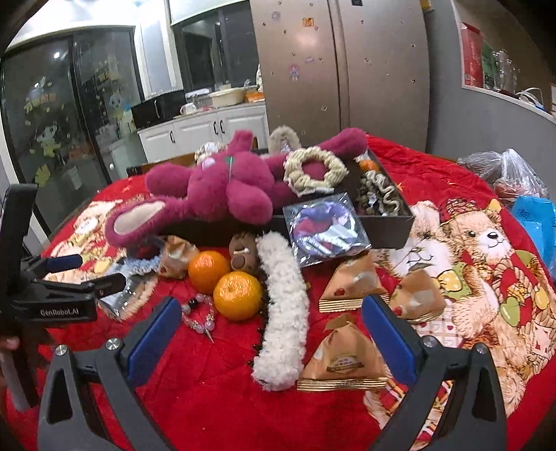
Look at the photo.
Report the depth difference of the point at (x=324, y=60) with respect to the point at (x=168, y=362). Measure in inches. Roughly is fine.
27 inches
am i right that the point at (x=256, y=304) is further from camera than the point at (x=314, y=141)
no
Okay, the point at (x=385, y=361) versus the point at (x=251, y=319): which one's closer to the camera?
the point at (x=385, y=361)
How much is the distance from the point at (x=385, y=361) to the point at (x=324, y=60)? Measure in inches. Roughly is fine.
46 inches
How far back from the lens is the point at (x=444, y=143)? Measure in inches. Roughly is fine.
33 inches
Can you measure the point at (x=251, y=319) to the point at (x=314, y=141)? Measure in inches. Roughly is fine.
44 inches
